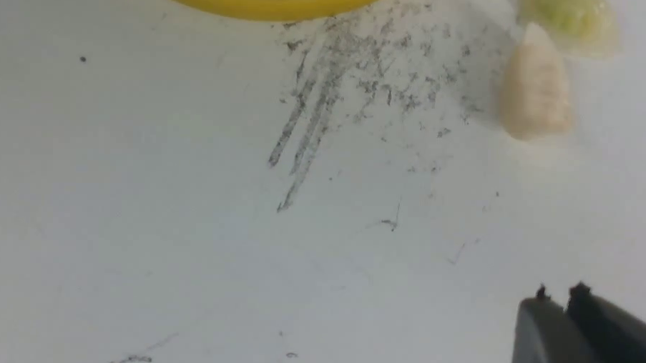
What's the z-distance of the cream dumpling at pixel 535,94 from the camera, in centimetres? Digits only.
30.1
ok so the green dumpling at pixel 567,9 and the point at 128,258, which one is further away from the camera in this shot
green dumpling at pixel 567,9
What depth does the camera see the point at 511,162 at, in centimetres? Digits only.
31.1
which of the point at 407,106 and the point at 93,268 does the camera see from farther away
point at 407,106
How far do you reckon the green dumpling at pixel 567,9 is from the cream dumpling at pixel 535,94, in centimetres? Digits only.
5.5
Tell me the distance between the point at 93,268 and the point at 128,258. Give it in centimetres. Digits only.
1.5
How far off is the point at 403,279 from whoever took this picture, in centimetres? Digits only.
28.5
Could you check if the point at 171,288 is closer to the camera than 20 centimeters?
nope
